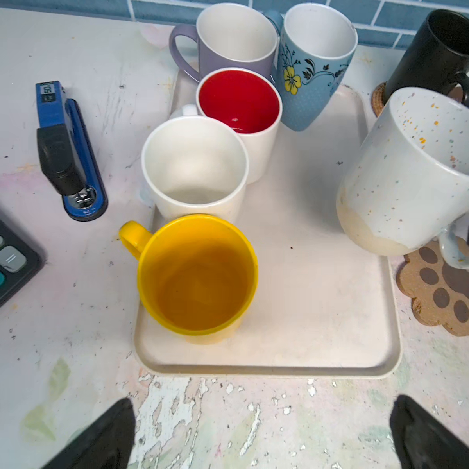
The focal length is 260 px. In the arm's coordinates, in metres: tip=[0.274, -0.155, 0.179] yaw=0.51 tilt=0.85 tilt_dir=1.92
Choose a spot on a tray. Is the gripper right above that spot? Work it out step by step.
Tray: pixel (319, 326)
Going straight down, the gripper lands at: (226, 383)
Error right in the picture ≈ 0.097 m
Error up in the picture ≈ 0.050 m
Picture right, in the arm's axes = (cos(yaw), sin(yaw)) = (cos(0.51), sin(0.51)) = (0.873, 0.488)
Picture up, in the arm's axes = (-sin(yaw), cos(yaw)) = (-0.488, 0.873)
Move = error right · picture right + error up · picture up = 0.097 · (0.873, 0.488) + 0.050 · (-0.488, 0.873) = (0.060, 0.091) m
New position = tip + move = (0.274, -0.155) + (0.060, 0.091) = (0.334, -0.064) m
Length of the move = √(0.060² + 0.091²) = 0.109 m
Lined up (within 0.02 m)? 0.109 ≥ 0.02, so no
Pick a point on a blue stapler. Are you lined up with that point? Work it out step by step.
Blue stapler: pixel (69, 168)
Going straight down, the gripper lands at: (226, 383)
Error right in the picture ≈ -0.151 m
Error up in the picture ≈ 0.170 m
Picture right, in the arm's axes = (cos(yaw), sin(yaw)) = (cos(0.51), sin(0.51)) = (0.873, 0.488)
Picture up, in the arm's axes = (-sin(yaw), cos(yaw)) = (-0.488, 0.873)
Move = error right · picture right + error up · picture up = -0.151 · (0.873, 0.488) + 0.170 · (-0.488, 0.873) = (-0.215, 0.075) m
New position = tip + move = (0.274, -0.155) + (-0.215, 0.075) = (0.059, -0.080) m
Length of the move = √((-0.215)² + 0.075²) = 0.228 m
Lined up (within 0.02 m)? 0.228 ≥ 0.02, so no
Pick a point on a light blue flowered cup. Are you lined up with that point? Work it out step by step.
Light blue flowered cup: pixel (319, 34)
Going straight down, the gripper lands at: (226, 383)
Error right in the picture ≈ 0.089 m
Error up in the picture ≈ 0.355 m
Picture right, in the arm's axes = (cos(yaw), sin(yaw)) = (cos(0.51), sin(0.51)) = (0.873, 0.488)
Picture up, in the arm's axes = (-sin(yaw), cos(yaw)) = (-0.488, 0.873)
Move = error right · picture right + error up · picture up = 0.089 · (0.873, 0.488) + 0.355 · (-0.488, 0.873) = (-0.096, 0.353) m
New position = tip + move = (0.274, -0.155) + (-0.096, 0.353) = (0.178, 0.198) m
Length of the move = √((-0.096)² + 0.353²) = 0.366 m
Lined up (within 0.02 m)? 0.366 ≥ 0.02, so no
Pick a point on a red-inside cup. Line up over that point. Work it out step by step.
Red-inside cup: pixel (238, 100)
Going straight down, the gripper lands at: (226, 383)
Error right in the picture ≈ -0.002 m
Error up in the picture ≈ 0.275 m
Picture right, in the arm's axes = (cos(yaw), sin(yaw)) = (cos(0.51), sin(0.51)) = (0.873, 0.488)
Picture up, in the arm's axes = (-sin(yaw), cos(yaw)) = (-0.488, 0.873)
Move = error right · picture right + error up · picture up = -0.002 · (0.873, 0.488) + 0.275 · (-0.488, 0.873) = (-0.136, 0.239) m
New position = tip + move = (0.274, -0.155) + (-0.136, 0.239) = (0.138, 0.084) m
Length of the move = √((-0.136)² + 0.239²) = 0.275 m
Lined up already (within 0.02 m)? 0.275 ≥ 0.02, so no
